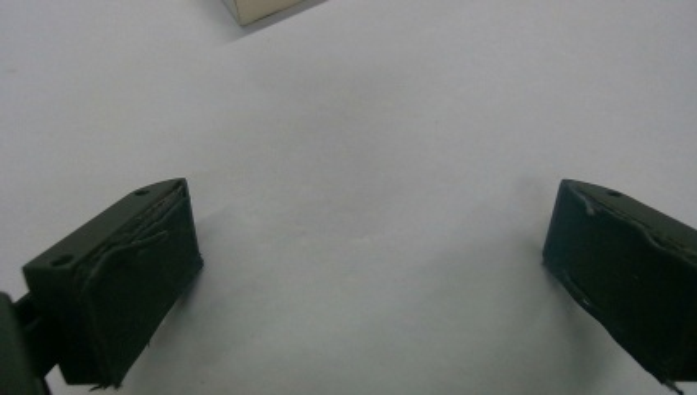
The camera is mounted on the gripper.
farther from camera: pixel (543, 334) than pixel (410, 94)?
No.
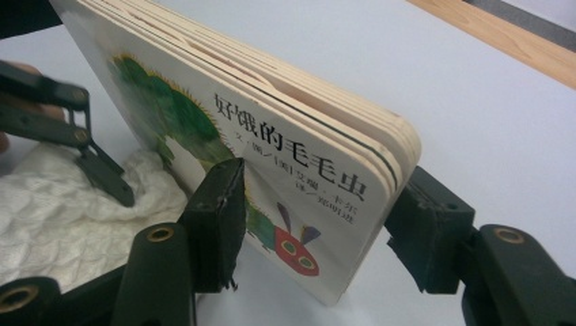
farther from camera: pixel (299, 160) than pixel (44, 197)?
No.
